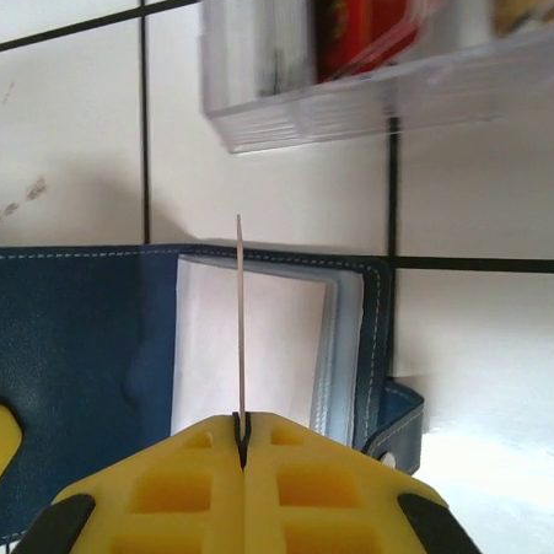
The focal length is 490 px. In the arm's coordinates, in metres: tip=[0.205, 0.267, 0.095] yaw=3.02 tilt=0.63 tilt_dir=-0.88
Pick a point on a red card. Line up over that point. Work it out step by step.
Red card: pixel (362, 15)
Where the gripper would land: (348, 357)
Gap right in the image ≈ 0.015 m
Gap up in the image ≈ 0.091 m
Image right, in the arm's axes = (cos(yaw), sin(yaw)) = (cos(3.02), sin(3.02)) = (-0.993, 0.121)
Image up, in the arm's axes = (-sin(yaw), cos(yaw)) = (-0.121, -0.993)
Move = gap right × image right + gap up × image up = 0.015 × (-0.993, 0.121) + 0.091 × (-0.121, -0.993) = (-0.026, -0.089) m
Goal = tip + move = (0.205, 0.267) + (-0.026, -0.089) = (0.179, 0.178) m
Length of the move = √((-0.026)² + (-0.089)²) = 0.093 m
Lined up before the move (within 0.02 m)? 0.093 ≥ 0.02, so no
